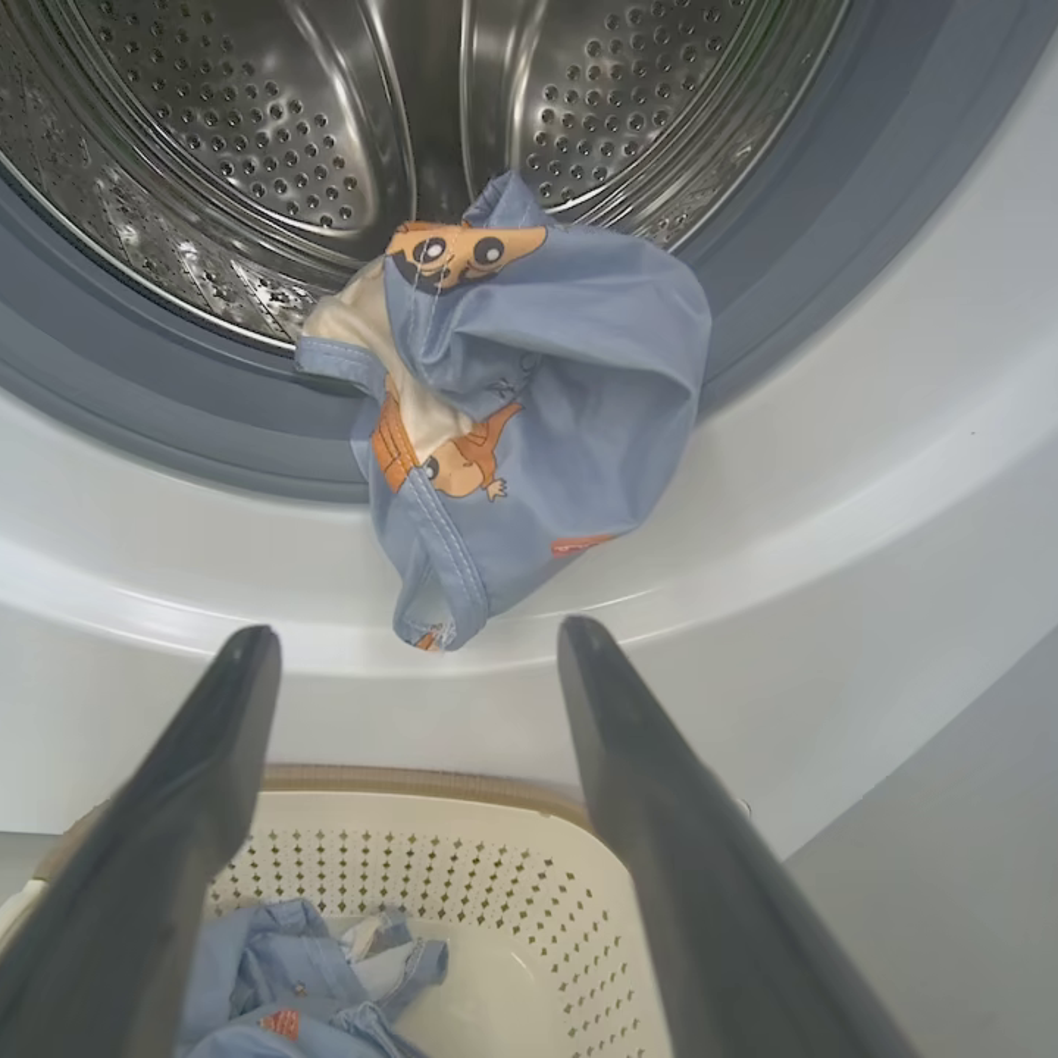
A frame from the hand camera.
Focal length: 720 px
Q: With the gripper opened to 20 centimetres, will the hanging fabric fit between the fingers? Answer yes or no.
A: yes
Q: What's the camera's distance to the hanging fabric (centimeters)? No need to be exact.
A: Looking through the camera, the hanging fabric is about 21 centimetres away.
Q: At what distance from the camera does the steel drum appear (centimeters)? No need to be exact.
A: Seen from the camera, the steel drum lies at a depth of 50 centimetres.
